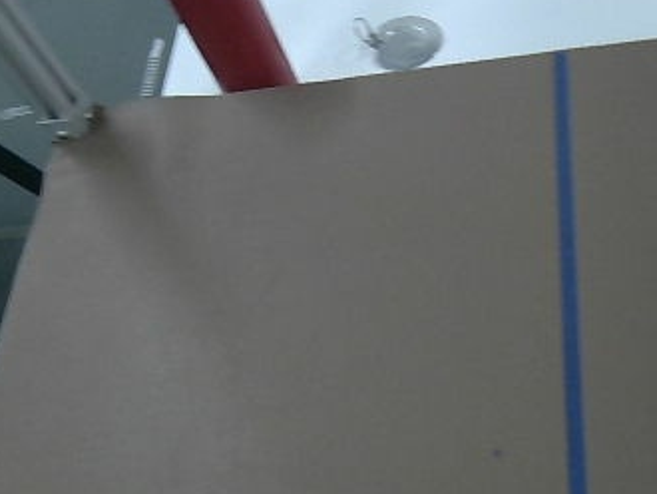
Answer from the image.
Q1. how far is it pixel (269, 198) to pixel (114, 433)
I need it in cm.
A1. 19

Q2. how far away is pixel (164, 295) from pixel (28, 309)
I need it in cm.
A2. 10

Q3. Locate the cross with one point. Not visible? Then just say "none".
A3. none

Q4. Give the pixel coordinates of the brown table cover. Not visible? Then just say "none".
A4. (285, 365)

